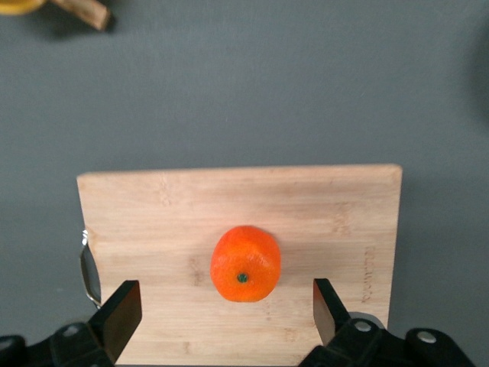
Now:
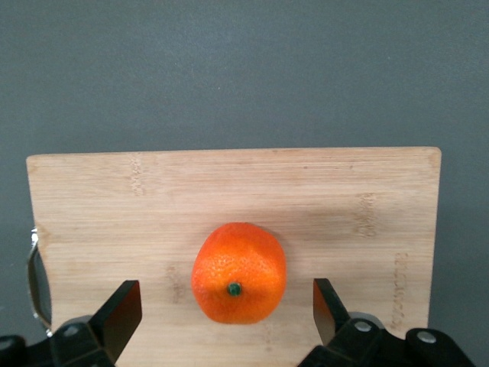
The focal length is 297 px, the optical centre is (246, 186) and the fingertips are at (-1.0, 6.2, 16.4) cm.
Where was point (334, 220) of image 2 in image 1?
[318, 222]
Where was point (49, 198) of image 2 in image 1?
[95, 208]
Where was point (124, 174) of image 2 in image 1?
[153, 189]
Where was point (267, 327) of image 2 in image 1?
[267, 303]
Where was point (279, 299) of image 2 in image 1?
[275, 284]
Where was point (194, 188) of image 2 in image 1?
[209, 199]
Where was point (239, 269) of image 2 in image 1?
[246, 264]
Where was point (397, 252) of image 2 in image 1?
[367, 246]
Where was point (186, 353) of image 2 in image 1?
[205, 322]
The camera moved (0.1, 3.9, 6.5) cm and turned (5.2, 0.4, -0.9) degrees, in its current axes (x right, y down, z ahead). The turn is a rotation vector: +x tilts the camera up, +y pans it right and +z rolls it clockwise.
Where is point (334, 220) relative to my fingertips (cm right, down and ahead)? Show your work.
In image 1: (318, 222)
Lens distortion: small
Without the rotation = (318, 222) rotated by (-5.2, -0.4, 0.9) degrees = (316, 251)
Shift in y = 251 − 220 = 31 px
Pixels from centre = 251 − 186 = 65 px
Depth = (focal length × move down − pixels from centre × move ahead) / shift = (297 × 3.9 − 65 × 6.5) / 31 = (1158.3 − 422.5) / 31 = 735.8 / 31 = 23.7 cm
Right of the camera = (x − centre x) × depth / focal length = (334 − 246) × 23.7 / 297 = 7.0 cm
Down from the camera = (y − centre y) × depth / focal length = (220 − 186) × 23.7 / 297 = 2.7 cm
Offset = (right, down, depth) − fingertips = (7.0, 2.7, 23.7) − (-1.0, 6.2, 16.4) = (8.0, -3.5, 7.3) cm
Between the fingers? no
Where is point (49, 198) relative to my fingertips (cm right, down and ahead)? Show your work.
In image 1: (95, 208)
Lens distortion: small
Without the rotation = (95, 208) rotated by (-5.2, -0.4, 0.9) degrees = (90, 233)
Shift in x = 90 − 49 = 41 px
Pixels from centre = 90 − 246 = -156 px
Depth = (focal length × move right − pixels from centre × move ahead) / shift = (297 × 0.1 − (-156) × 6.5) / 41 = (29.7 − (-1014)) / 41 = 1043.7 / 41 = 25.5 cm
Right of the camera ≈ -17.2 cm
Down from the camera ≈ 1.0 cm
Offset = (right, down, depth) − fingertips = (-17.2, 1.0, 25.5) − (-1.0, 6.2, 16.4) = (-16.2, -5.2, 9.1) cm
Between the fingers? no
